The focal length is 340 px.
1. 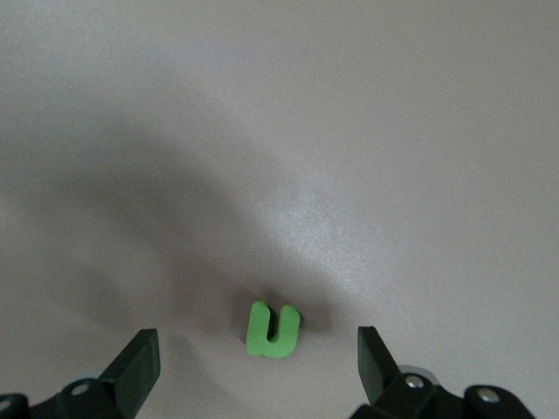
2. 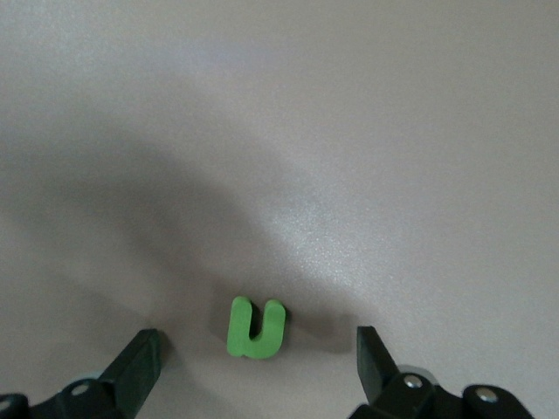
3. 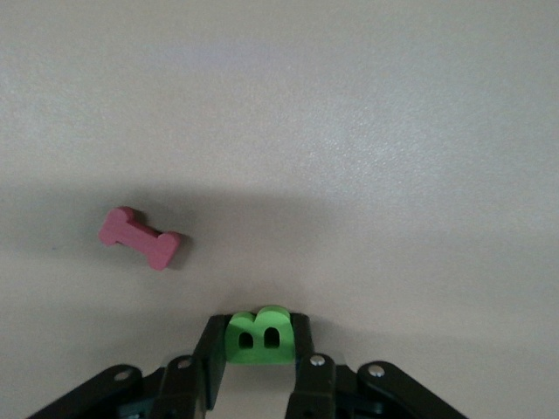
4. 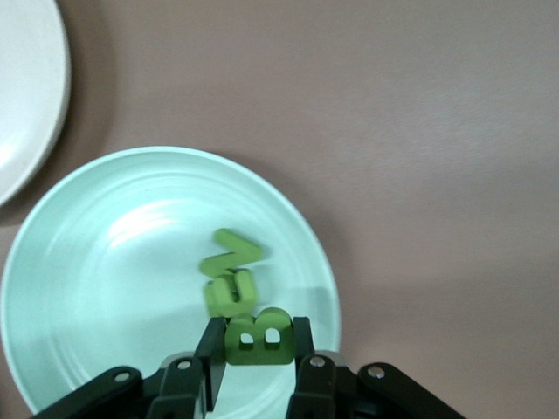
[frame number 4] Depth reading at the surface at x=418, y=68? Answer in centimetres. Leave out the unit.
20.7
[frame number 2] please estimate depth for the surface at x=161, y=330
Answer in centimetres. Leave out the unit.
14.4
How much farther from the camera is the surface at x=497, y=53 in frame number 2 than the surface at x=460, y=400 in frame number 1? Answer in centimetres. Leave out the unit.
5.9
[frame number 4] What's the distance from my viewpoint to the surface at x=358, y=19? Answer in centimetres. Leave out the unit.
20.8
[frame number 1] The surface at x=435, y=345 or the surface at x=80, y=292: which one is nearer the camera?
surface at x=80, y=292
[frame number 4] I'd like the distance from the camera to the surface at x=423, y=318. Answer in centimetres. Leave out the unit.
21.6
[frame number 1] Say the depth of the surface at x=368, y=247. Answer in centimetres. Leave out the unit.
17.1
